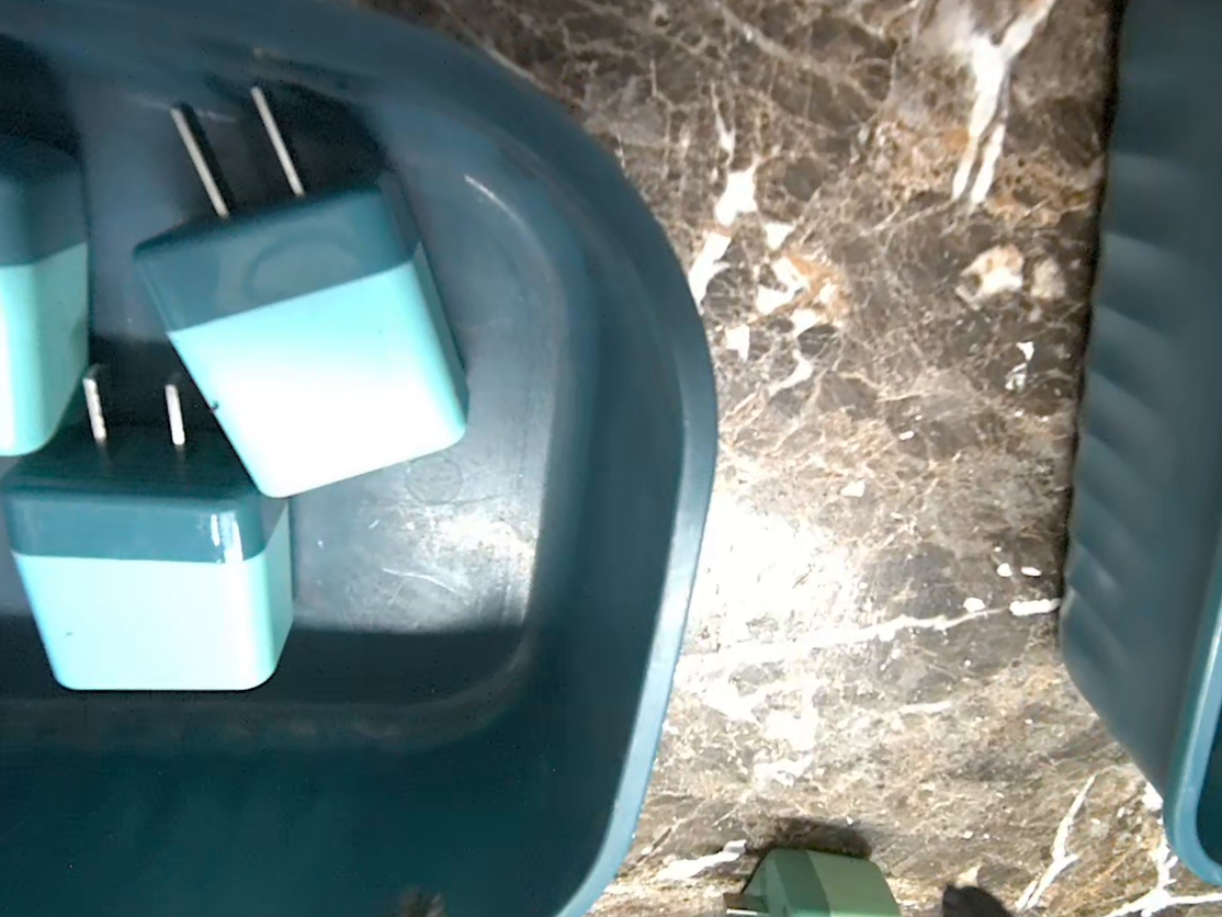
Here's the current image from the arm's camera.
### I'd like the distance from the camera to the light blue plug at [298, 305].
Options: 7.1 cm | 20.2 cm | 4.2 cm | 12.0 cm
12.0 cm

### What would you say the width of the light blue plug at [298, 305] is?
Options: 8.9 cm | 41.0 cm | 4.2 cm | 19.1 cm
4.2 cm

